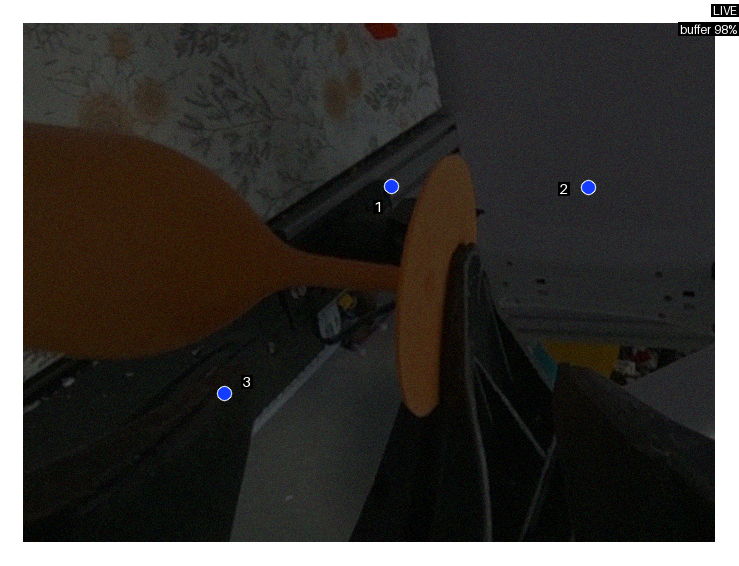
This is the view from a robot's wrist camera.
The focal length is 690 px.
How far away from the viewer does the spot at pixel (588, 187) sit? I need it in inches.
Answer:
It's 32.8 inches away.
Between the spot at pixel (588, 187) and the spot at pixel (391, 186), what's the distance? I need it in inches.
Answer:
I'd say 10.6 inches.
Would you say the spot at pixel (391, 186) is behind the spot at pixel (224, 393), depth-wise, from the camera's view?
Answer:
yes
